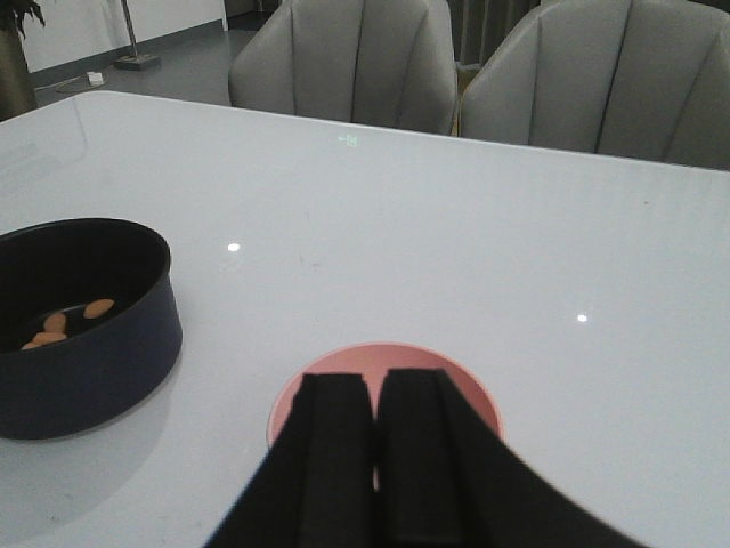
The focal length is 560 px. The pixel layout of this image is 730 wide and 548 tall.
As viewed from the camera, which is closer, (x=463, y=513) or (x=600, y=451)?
(x=463, y=513)

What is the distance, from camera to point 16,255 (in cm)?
46.0

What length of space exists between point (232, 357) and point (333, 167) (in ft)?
1.272

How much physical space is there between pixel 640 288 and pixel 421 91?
2.167ft

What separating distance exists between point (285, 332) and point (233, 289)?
8.7cm

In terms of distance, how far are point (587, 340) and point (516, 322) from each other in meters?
0.059

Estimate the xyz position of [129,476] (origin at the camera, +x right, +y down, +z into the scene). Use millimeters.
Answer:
(-149, 138, 364)

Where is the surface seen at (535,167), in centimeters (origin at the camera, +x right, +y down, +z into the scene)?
(23.6, -12.7, 76.3)

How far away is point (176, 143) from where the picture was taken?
0.857 m

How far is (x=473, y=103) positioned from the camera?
101.4 centimetres

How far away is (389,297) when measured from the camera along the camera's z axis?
0.523 meters

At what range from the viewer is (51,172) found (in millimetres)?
769

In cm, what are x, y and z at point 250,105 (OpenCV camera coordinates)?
(-23.3, -32.5, 118.0)

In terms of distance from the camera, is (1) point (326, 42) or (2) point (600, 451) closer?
(2) point (600, 451)

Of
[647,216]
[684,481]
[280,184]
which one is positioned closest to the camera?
[684,481]

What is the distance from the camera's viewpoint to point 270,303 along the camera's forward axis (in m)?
0.516

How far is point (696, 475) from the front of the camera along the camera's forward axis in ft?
1.182

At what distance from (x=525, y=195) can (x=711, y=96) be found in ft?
1.451

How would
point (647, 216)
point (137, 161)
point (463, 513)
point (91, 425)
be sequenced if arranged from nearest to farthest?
point (463, 513), point (91, 425), point (647, 216), point (137, 161)

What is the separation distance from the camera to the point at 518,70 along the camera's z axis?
3.361ft

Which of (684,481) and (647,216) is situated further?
(647,216)

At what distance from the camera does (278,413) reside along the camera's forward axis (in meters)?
0.339

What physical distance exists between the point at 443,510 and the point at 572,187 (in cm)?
69.2
